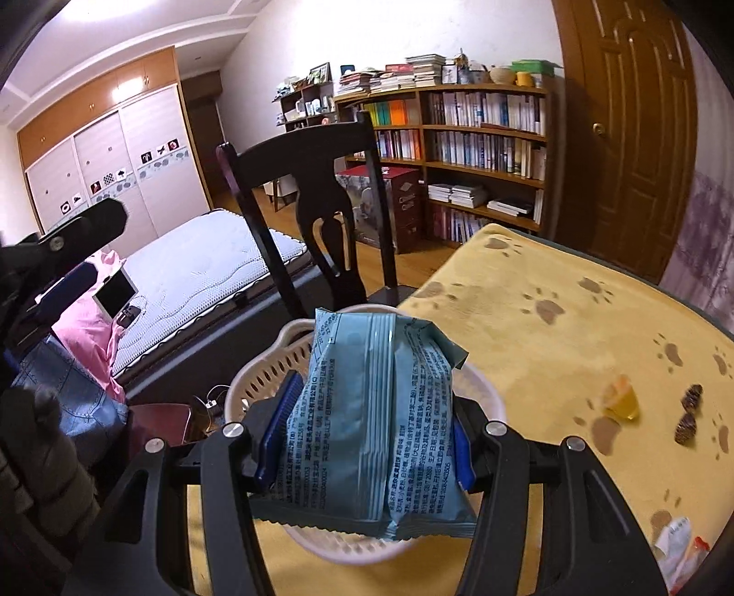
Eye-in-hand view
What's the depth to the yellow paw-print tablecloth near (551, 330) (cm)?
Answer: approx. 27.9 cm
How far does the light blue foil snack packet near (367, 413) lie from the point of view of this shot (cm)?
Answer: approx. 8.6 cm
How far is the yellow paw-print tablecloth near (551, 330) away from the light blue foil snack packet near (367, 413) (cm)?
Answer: approx. 29.0 cm
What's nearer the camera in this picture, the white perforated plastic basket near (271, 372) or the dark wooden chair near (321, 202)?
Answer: the white perforated plastic basket
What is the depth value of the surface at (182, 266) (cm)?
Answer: approx. 138.3 cm
